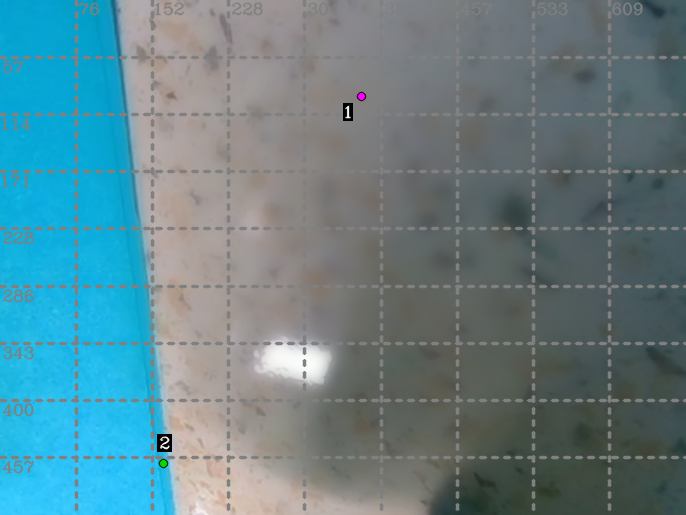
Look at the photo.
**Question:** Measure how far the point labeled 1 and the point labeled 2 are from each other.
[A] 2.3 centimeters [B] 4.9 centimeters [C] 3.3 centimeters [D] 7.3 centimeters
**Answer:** D

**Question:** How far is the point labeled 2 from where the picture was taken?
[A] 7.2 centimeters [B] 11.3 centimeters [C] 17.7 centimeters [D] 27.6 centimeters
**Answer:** B

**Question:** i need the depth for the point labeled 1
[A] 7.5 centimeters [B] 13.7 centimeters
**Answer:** A

